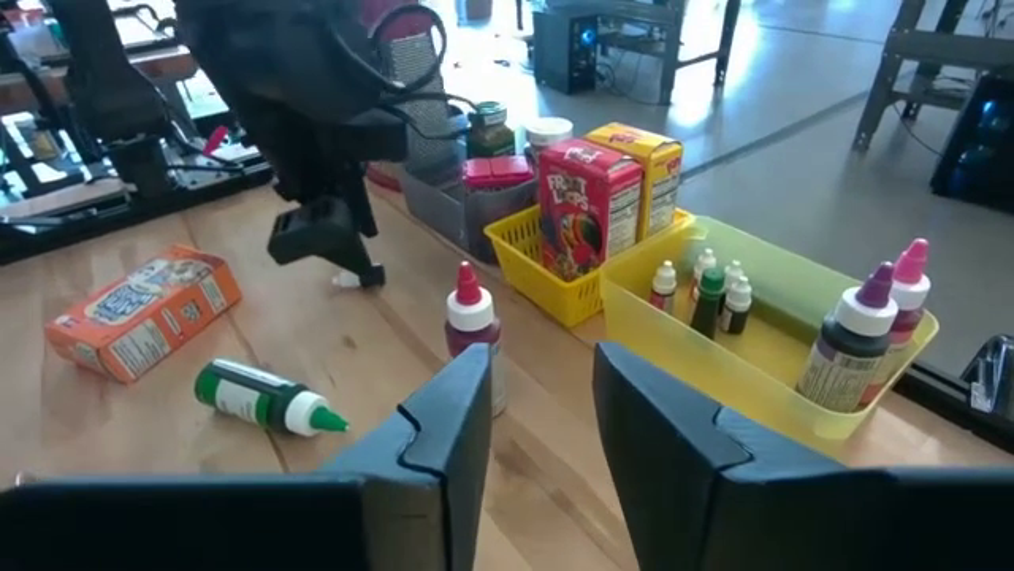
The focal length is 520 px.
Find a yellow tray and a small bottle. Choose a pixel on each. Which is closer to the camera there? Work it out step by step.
Yellow tray: at (567, 300), depth ≈ 38.9 cm
Small bottle: at (238, 389), depth ≈ 34.6 cm
Depths: 34.6 < 38.9
Closer to the camera: small bottle
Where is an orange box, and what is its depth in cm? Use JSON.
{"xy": [132, 324], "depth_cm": 39.5}
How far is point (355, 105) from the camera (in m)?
0.310
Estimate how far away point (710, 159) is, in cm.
262.2
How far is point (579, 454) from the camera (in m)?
0.329
